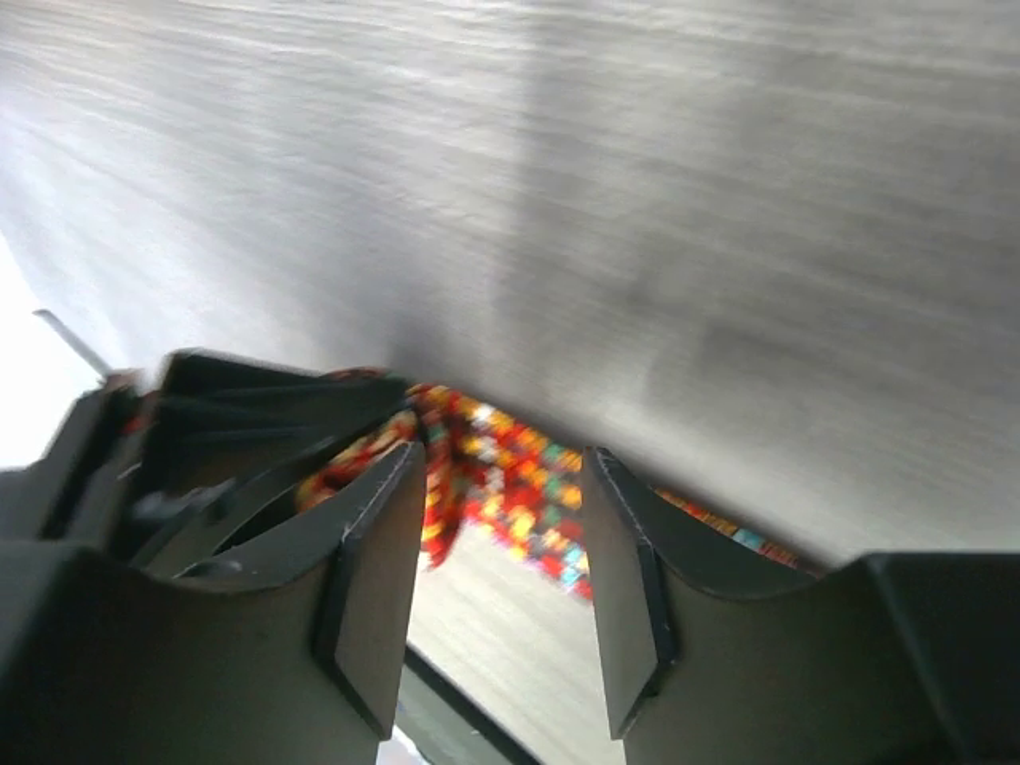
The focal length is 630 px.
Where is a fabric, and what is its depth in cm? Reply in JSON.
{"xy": [501, 477], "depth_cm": 21.2}
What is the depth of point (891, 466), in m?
0.13
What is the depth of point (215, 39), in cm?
21.8
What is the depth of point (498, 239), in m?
0.17
